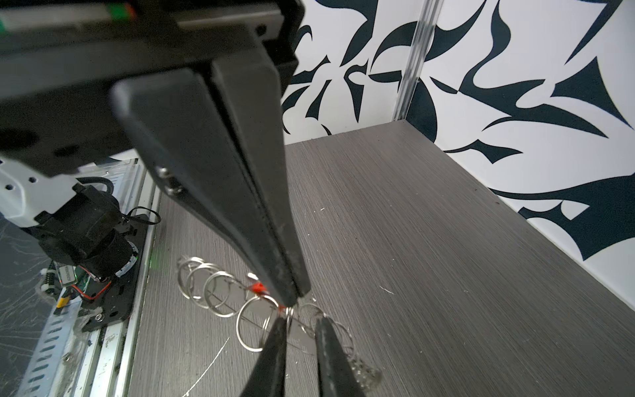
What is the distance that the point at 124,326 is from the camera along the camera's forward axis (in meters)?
0.329

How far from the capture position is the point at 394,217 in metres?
0.449

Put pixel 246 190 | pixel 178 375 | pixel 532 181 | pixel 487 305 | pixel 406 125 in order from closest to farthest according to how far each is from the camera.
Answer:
pixel 246 190, pixel 178 375, pixel 487 305, pixel 532 181, pixel 406 125

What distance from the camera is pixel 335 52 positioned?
57.8 cm

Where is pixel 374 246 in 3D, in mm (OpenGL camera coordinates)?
(130, -79, -406)

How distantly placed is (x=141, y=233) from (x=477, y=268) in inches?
24.02

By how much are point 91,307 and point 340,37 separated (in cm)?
71.3

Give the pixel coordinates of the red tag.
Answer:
(258, 287)

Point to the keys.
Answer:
[364,371]

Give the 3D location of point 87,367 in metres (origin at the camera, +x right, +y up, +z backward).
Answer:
(-0.288, -0.207, -0.295)

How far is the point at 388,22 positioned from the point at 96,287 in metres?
0.810

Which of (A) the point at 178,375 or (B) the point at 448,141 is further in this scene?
(B) the point at 448,141

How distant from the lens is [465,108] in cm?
54.4

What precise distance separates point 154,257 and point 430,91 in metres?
0.774

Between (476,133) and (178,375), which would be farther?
(476,133)

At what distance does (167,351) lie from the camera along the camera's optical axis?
30.7 centimetres

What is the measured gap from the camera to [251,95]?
66 millimetres

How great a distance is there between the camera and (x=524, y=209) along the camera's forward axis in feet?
1.533

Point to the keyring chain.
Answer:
[219,292]

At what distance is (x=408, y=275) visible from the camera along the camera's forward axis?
0.369 meters
